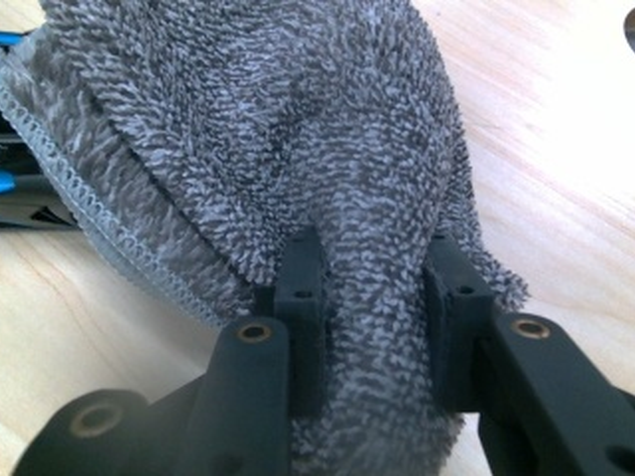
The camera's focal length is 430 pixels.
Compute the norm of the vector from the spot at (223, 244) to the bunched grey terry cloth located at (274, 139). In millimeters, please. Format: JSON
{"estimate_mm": 29}
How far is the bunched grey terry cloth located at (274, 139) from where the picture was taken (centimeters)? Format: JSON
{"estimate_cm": 10.0}
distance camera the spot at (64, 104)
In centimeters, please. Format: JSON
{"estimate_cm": 8.4}
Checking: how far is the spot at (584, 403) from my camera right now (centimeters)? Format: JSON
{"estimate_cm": 5.2}
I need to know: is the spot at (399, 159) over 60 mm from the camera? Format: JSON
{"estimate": true}
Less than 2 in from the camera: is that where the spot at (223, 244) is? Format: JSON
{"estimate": false}
